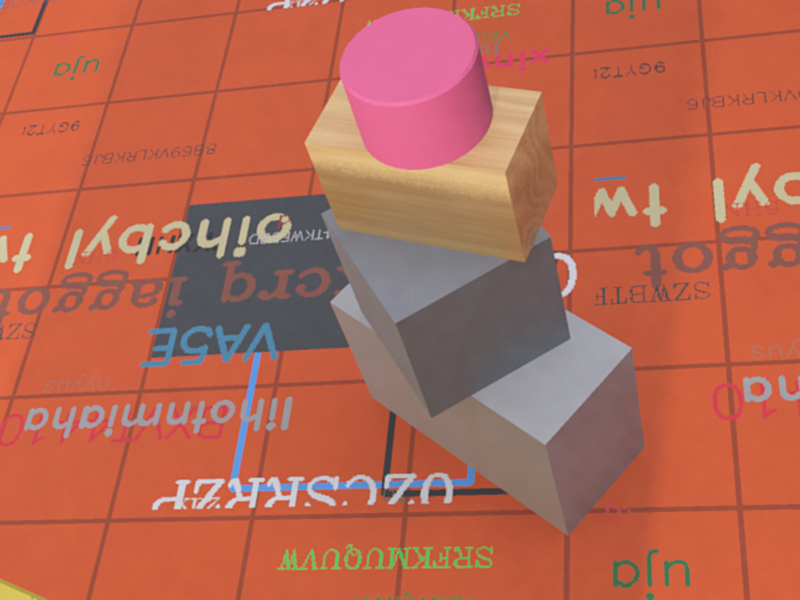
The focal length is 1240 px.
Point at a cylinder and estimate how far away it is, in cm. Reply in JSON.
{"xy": [417, 88], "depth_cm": 27.2}
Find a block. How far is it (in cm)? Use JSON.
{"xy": [453, 310], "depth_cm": 31.2}
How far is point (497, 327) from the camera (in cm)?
32.5
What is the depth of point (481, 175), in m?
0.286
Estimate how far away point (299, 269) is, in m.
0.455
